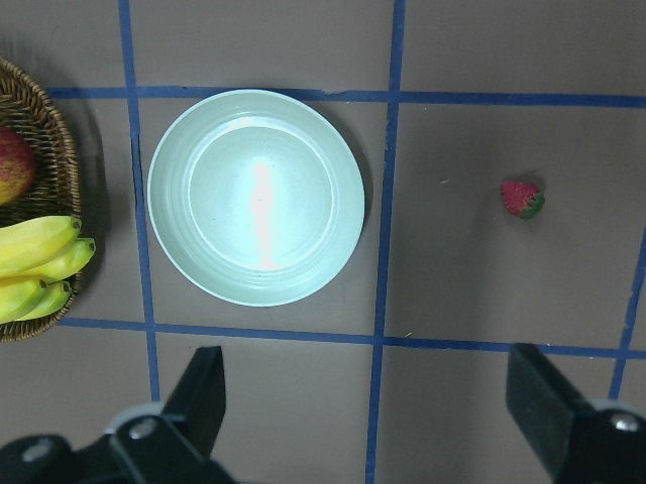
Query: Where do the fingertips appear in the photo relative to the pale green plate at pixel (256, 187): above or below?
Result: Below.
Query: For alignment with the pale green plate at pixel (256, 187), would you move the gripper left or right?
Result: Left.
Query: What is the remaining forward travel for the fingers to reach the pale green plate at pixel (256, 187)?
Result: About 28.9 centimeters.
